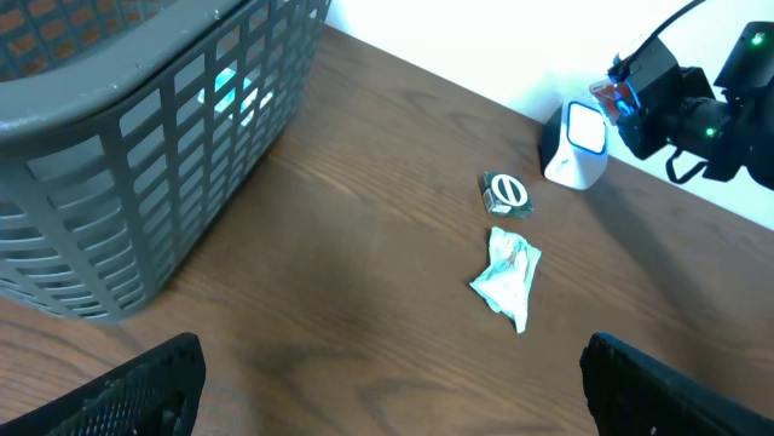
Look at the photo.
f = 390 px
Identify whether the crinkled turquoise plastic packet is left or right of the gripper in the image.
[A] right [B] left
[A]
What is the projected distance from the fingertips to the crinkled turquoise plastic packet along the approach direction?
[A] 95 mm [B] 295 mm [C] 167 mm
[B]
